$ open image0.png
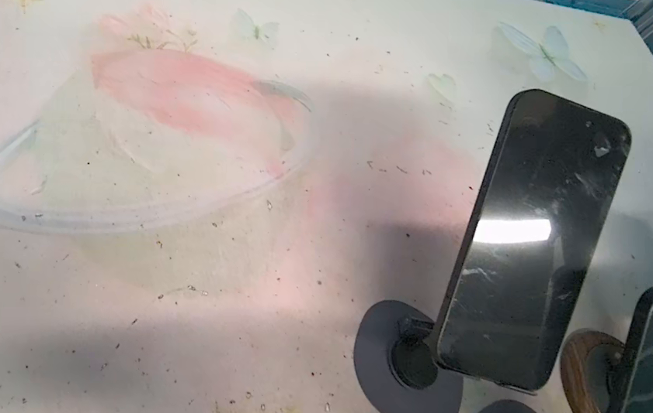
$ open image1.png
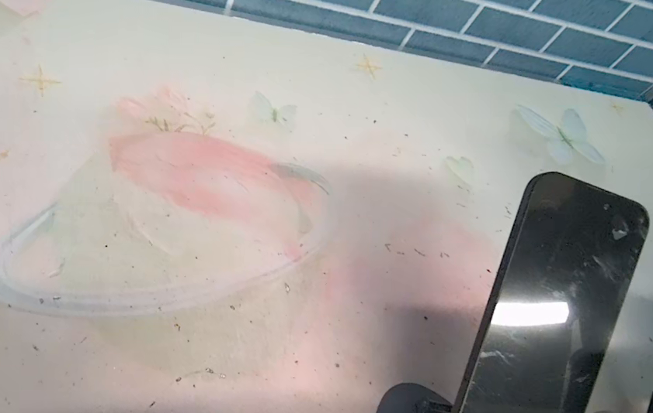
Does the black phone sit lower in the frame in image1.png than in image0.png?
Yes.
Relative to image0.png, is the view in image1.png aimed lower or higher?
Higher.
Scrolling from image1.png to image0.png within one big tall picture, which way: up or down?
Down.
